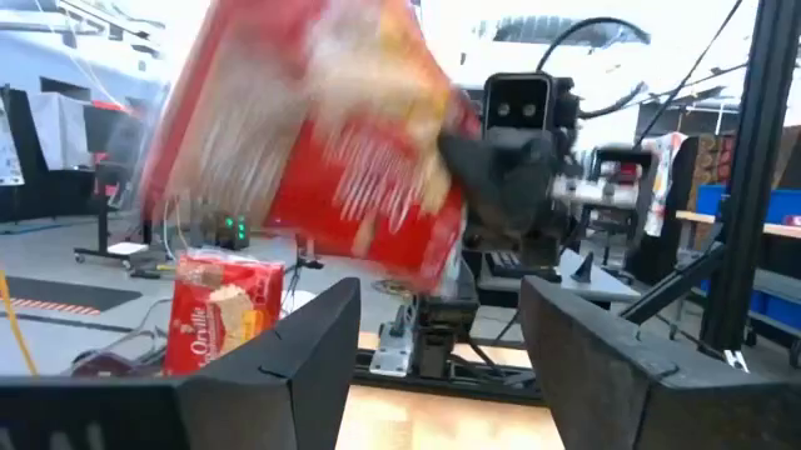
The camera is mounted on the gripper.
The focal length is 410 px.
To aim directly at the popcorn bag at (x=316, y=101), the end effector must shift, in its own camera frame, up.
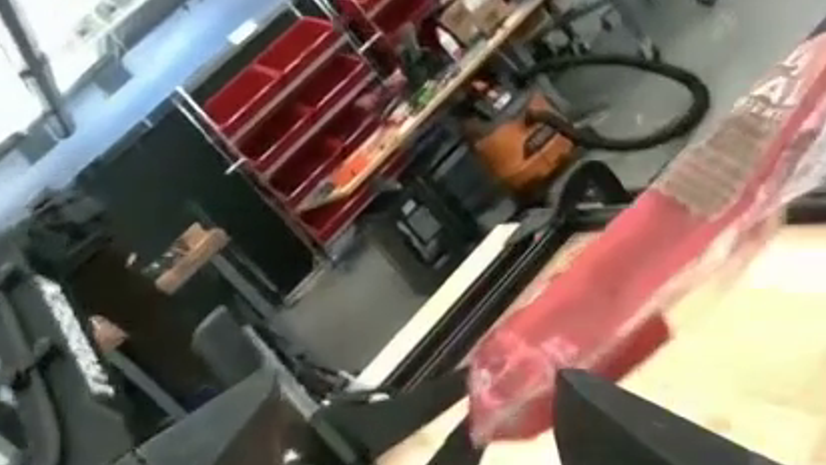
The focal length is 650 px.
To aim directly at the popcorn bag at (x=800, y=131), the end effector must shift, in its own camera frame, up.
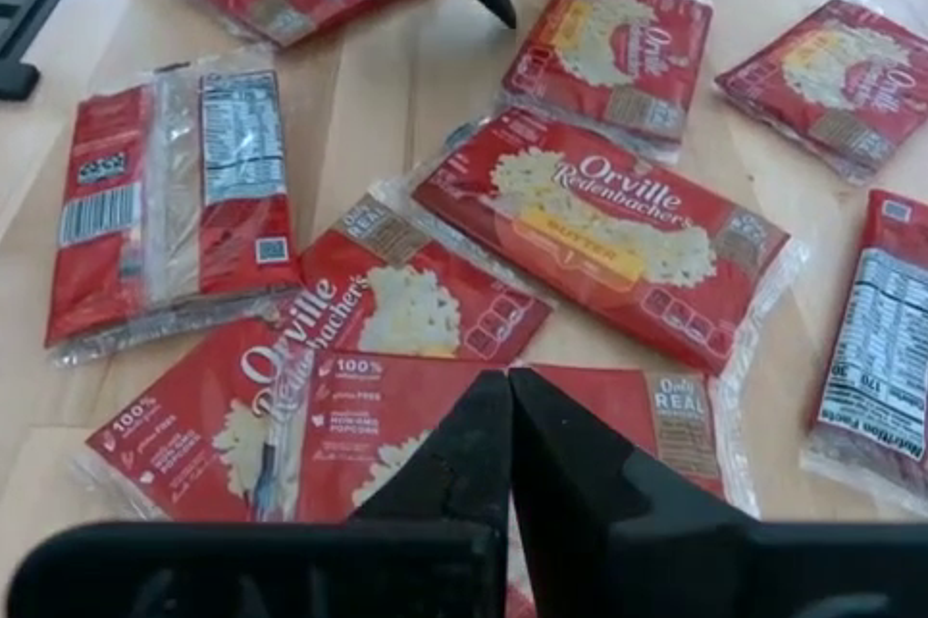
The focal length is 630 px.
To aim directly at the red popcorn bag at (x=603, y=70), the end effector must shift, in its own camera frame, up.
